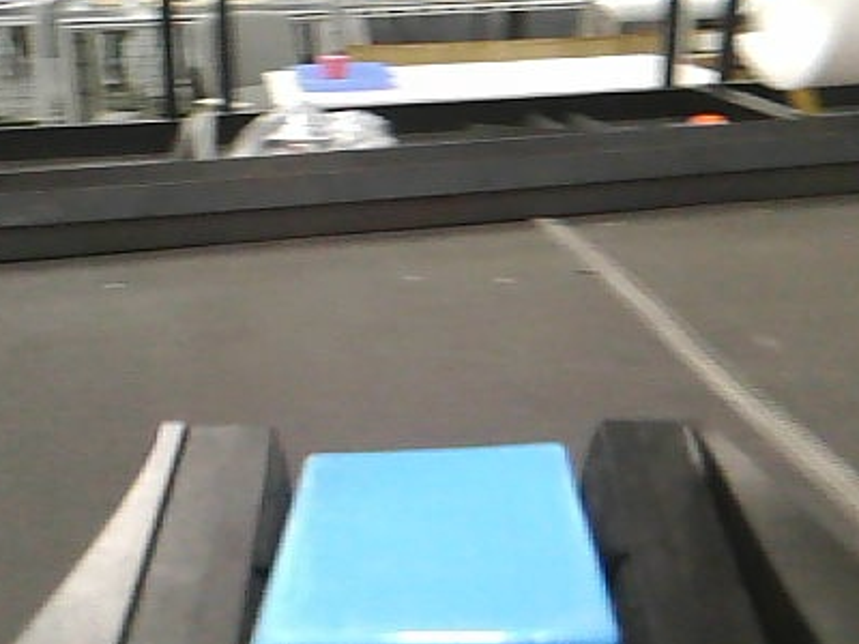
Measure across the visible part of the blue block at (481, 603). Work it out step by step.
True size ≈ 2.7 cm
Endpoints: (263, 603), (608, 603)
Size in the image = 608 − 263 = 345 px
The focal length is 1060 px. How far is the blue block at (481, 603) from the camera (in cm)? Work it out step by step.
Distance from the camera = focal length × true size / size in the image = 1060 × 2.7 / 345 = 8.3 cm
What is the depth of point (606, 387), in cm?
81.8
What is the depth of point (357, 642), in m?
0.080
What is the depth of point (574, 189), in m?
1.212
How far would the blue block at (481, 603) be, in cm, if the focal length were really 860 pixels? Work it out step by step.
Distance from the camera = focal length × true size / size in the image = 860 × 2.7 / 345 = 6.7 cm
